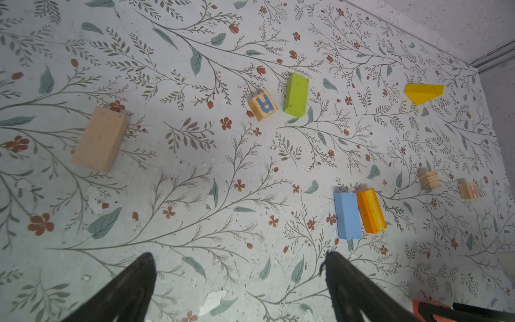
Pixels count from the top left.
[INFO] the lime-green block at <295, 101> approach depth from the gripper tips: 0.22 m
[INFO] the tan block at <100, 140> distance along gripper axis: 0.11 m
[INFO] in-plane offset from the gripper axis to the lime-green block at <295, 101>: 0.08 m to the right and 0.04 m up
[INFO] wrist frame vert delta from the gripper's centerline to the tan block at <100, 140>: 0.02 m up
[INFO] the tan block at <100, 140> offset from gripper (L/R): 0.14 m to the left
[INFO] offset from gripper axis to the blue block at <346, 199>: 0.15 m to the right and 0.08 m down
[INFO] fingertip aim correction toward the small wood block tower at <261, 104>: 0.03 m to the right and 0.04 m up
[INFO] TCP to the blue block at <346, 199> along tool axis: 0.15 m
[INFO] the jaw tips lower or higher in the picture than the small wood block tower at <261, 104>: lower
